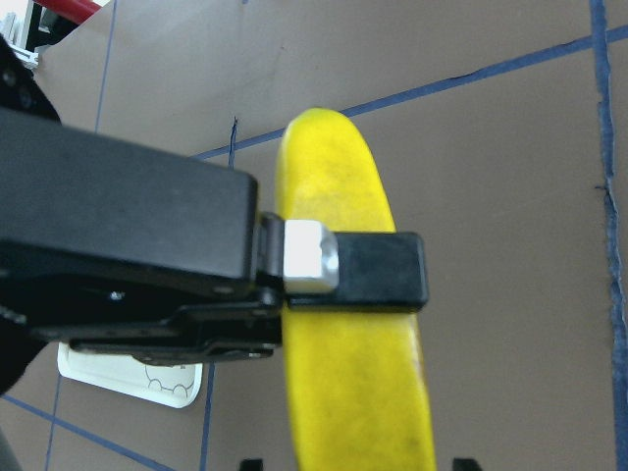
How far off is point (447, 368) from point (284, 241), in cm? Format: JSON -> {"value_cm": 27.8}
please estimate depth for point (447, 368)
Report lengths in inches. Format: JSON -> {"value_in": 13.8}
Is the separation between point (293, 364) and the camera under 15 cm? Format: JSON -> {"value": true}
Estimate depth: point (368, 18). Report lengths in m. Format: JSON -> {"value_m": 0.465}
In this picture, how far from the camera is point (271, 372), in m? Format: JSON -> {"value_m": 0.465}
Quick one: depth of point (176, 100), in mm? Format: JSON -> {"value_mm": 682}
